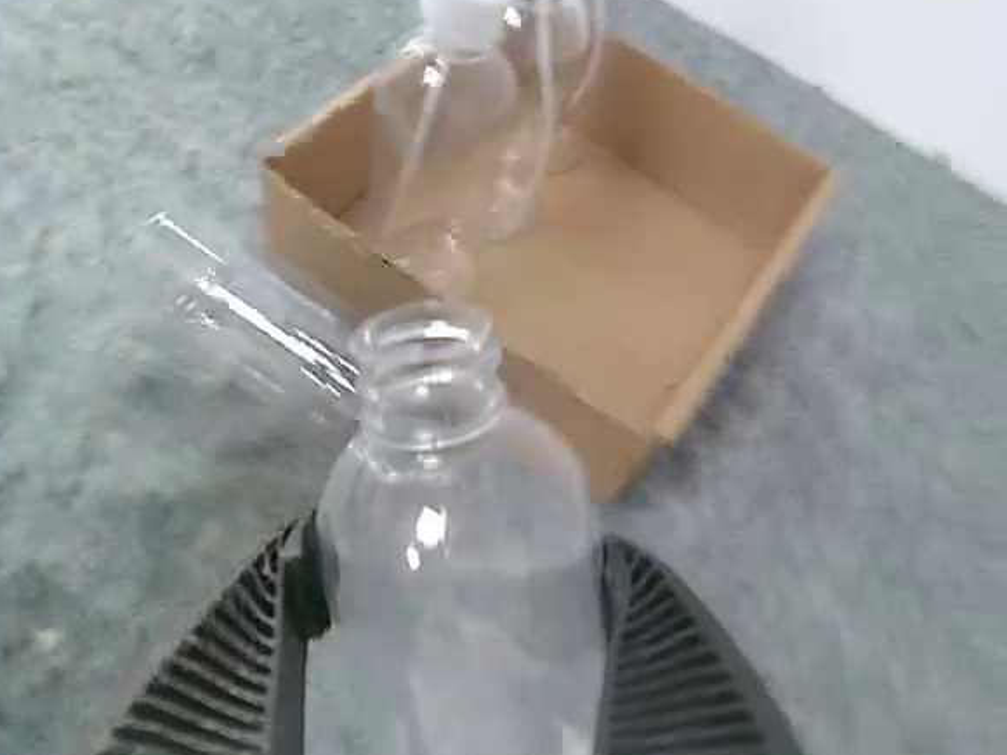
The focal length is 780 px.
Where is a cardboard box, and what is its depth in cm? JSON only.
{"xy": [662, 243], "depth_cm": 35.7}
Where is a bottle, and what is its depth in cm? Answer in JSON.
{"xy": [473, 556], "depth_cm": 12.1}
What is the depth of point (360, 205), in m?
0.330
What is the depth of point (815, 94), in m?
0.425
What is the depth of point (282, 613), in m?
0.108
